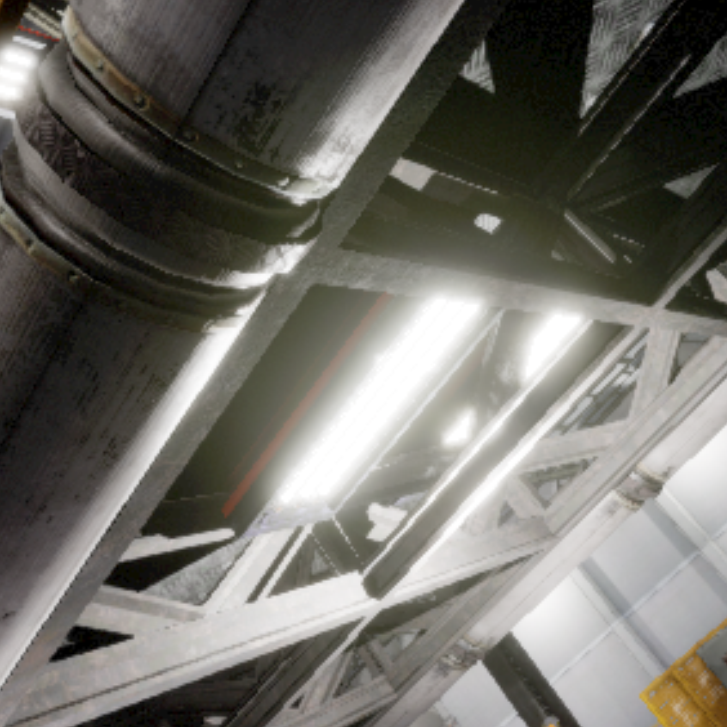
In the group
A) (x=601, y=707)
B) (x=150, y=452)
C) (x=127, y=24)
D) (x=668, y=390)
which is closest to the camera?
(x=127, y=24)

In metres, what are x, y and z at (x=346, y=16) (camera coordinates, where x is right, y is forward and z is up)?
(-0.02, 1.14, 0.48)

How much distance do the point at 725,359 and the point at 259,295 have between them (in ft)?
13.8

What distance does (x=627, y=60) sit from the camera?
3326mm

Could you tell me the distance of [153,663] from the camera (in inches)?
128

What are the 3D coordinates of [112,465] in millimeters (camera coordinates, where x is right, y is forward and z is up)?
(-461, 1609, -191)

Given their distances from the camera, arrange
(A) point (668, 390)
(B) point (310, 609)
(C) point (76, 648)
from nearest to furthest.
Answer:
(B) point (310, 609) → (C) point (76, 648) → (A) point (668, 390)

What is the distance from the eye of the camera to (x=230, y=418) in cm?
367

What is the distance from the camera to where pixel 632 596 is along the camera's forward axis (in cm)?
2544

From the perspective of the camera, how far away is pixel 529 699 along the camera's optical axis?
1075cm

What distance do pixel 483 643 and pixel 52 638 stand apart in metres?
4.58

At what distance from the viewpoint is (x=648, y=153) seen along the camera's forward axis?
330 cm

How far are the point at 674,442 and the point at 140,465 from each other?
4.43 m

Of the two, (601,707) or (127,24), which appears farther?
(601,707)

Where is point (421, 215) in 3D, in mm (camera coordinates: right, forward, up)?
(174, 2325, 419)

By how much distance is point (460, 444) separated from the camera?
152 inches

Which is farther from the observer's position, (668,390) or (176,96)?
(668,390)

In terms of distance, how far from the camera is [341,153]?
4.39 ft

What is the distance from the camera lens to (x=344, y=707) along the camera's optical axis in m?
6.23

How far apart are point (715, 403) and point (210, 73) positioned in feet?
15.6

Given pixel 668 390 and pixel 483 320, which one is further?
pixel 668 390

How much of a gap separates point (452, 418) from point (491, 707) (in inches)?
1089

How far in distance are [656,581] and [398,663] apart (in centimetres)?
2092
